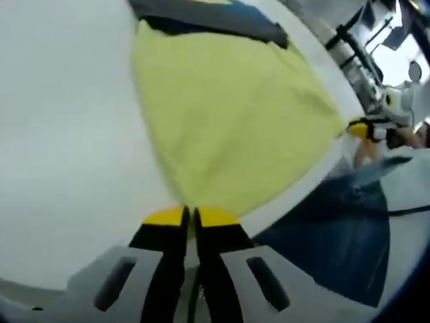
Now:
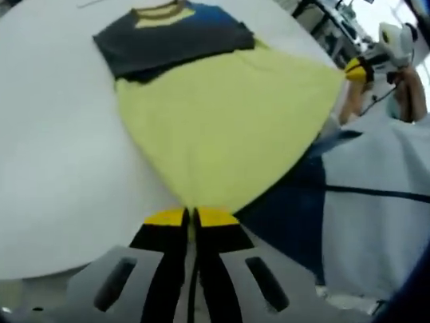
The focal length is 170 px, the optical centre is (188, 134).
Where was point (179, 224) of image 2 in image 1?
on the gripper
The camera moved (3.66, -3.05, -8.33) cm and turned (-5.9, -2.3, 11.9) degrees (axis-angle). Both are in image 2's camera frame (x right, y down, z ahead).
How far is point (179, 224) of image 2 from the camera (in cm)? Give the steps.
Same point in image 1: it moves with the camera, so can't triangulate
Depth by eye ≈ 8.7 cm
